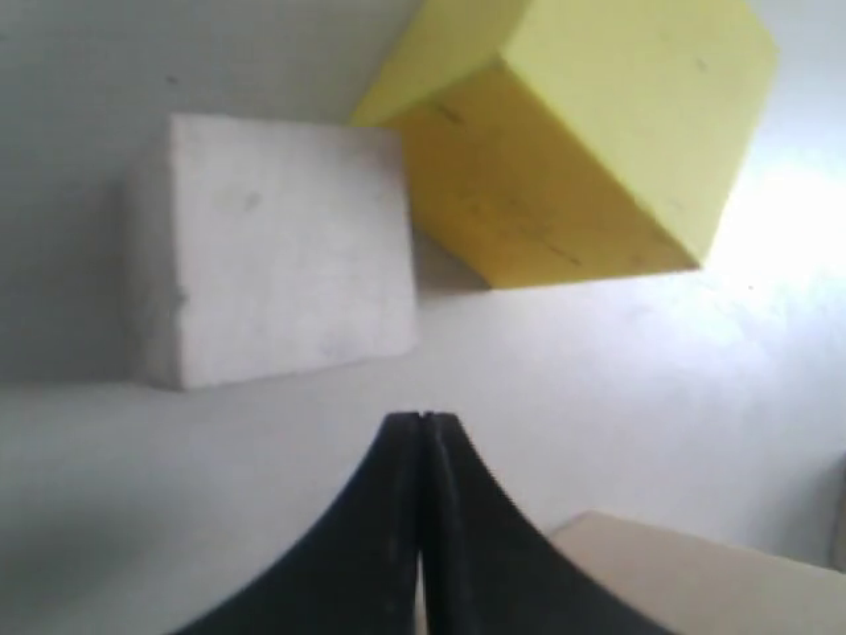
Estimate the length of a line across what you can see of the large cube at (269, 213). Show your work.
Physical size ≈ 3.7 cm
Edge pixels: (267, 122), (273, 374)
Size in the image = sqrt((273 - 267)^2 + (374 - 122)^2) = 252 px
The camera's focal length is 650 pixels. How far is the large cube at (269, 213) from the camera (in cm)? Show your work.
Distance = focal length * physical size / size in the image = 650 * 3.7 / 252 = 9.5 cm
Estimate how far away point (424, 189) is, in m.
0.141
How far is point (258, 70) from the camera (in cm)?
14.1
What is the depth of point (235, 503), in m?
0.132
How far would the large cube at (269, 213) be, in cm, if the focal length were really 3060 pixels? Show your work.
Distance = focal length * physical size / size in the image = 3060 * 3.7 / 252 = 44.9 cm
